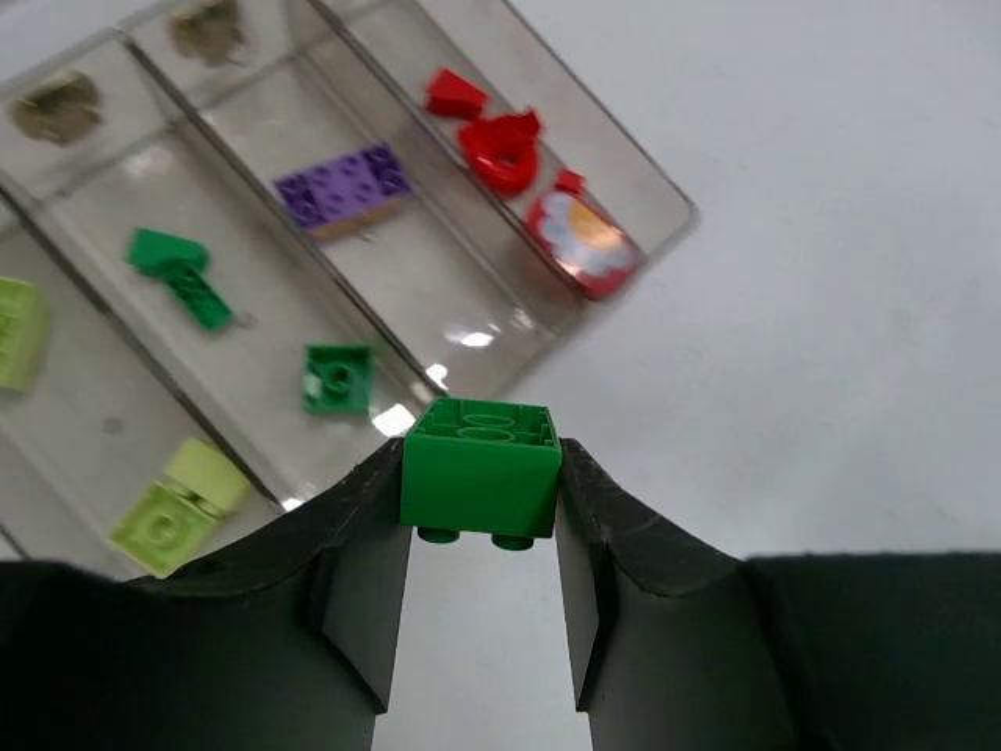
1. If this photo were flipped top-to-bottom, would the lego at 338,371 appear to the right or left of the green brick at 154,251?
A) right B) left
A
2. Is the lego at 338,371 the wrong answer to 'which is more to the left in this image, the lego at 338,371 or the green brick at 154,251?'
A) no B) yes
B
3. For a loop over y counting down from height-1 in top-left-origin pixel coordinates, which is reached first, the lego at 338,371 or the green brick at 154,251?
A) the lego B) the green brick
A
